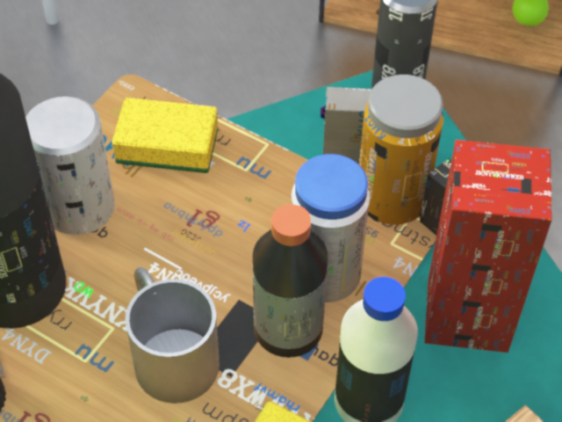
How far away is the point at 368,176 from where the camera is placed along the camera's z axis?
102.9cm

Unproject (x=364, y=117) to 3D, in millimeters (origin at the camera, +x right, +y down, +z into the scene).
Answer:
(72, -80, 993)

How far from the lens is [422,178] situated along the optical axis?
1019mm

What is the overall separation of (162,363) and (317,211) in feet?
0.56

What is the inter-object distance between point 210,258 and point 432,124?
236mm

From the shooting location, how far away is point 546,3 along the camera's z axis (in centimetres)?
244.6

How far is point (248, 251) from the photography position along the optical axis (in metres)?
1.05

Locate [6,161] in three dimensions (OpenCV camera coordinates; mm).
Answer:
(-200, -36, 843)

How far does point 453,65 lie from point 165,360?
165.1 cm

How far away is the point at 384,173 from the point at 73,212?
0.28 meters

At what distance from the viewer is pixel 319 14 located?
8.174ft

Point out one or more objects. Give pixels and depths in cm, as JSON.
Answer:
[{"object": "can", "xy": [72, 163], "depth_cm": 97.7}, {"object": "sponge", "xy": [165, 135], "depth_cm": 109.2}]

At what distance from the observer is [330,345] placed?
0.99 metres

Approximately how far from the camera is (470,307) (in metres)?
0.94

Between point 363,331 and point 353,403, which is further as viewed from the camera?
point 353,403

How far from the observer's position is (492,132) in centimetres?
232.3

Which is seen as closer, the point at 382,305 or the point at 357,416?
the point at 382,305

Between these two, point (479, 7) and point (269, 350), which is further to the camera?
point (479, 7)
